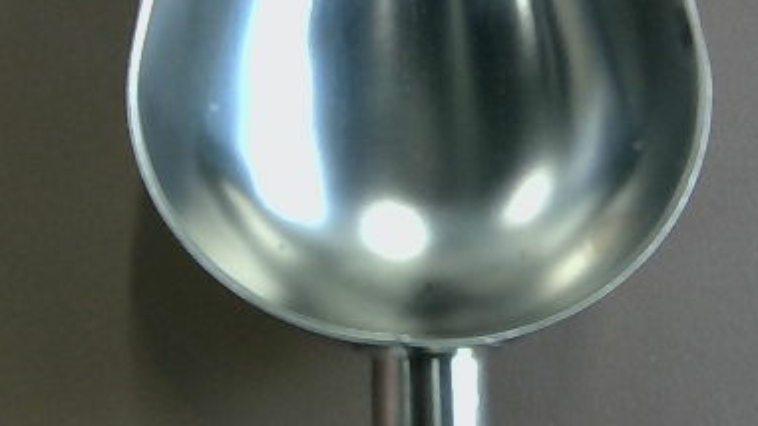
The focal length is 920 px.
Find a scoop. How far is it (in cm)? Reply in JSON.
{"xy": [422, 88], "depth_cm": 17.0}
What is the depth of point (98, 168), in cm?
19.4
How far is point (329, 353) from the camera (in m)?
0.189
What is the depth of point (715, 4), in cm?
20.1
